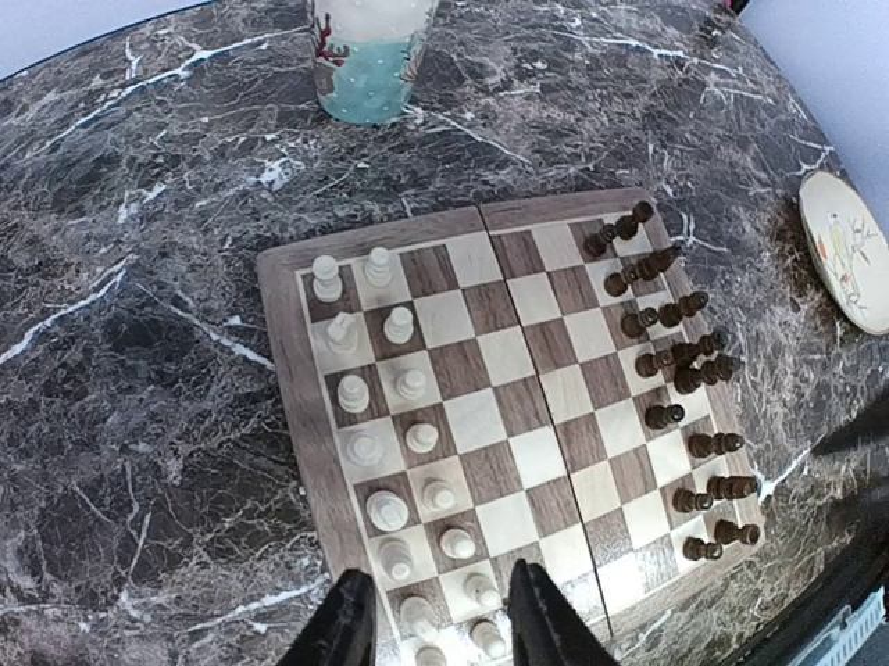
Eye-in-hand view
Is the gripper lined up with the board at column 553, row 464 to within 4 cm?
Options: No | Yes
No
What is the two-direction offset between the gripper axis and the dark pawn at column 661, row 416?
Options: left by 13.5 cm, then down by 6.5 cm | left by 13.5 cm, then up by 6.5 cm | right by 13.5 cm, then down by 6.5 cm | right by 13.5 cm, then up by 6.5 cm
right by 13.5 cm, then down by 6.5 cm
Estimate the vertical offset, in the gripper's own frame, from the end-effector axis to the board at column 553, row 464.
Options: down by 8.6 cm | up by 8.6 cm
down by 8.6 cm
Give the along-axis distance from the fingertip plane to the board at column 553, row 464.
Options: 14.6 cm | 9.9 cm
14.6 cm
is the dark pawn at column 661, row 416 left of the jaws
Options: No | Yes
No
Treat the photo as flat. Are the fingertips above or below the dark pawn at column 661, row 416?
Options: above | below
below
